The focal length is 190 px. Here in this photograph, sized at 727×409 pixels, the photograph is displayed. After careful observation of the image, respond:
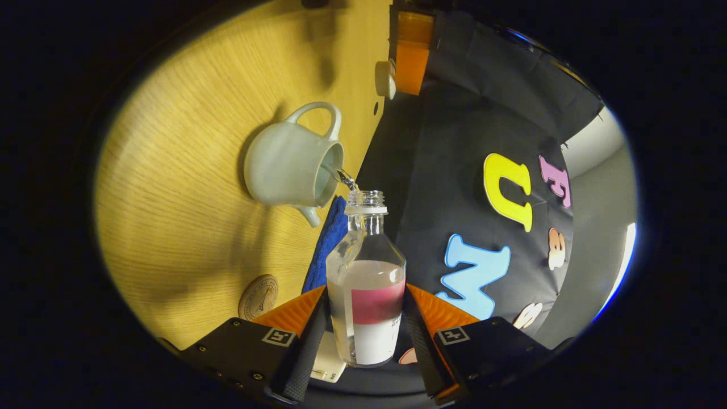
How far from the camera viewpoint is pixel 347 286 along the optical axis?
9.9cm

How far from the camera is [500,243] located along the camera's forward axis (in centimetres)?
51.9

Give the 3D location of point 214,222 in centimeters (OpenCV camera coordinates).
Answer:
(-12.4, 1.3, 11.1)

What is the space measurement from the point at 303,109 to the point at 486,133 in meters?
0.807

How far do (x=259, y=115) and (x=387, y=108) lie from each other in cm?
65.2

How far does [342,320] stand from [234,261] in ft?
0.422

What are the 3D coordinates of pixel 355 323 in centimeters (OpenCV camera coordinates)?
(-0.6, 8.4, 9.7)

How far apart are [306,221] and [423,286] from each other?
419 mm

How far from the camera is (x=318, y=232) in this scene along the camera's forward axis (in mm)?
382

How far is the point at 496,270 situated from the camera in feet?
1.613

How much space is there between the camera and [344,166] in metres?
0.441

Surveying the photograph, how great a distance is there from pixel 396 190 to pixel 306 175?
19.69 inches

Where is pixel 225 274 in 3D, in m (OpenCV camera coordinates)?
(-0.139, 0.073, 0.131)

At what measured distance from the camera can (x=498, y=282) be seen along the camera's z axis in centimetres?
47.9

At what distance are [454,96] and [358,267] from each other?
842mm

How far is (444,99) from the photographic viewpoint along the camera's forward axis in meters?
0.577

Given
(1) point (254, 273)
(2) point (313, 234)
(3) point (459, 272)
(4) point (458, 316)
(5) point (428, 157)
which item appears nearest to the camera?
(4) point (458, 316)

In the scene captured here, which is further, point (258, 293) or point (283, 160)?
point (258, 293)

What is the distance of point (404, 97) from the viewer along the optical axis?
602 millimetres

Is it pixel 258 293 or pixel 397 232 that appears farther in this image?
pixel 397 232

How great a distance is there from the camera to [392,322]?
0.103m

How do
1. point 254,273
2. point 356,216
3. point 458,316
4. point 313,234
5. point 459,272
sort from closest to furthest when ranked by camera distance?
point 458,316 → point 356,216 → point 254,273 → point 313,234 → point 459,272
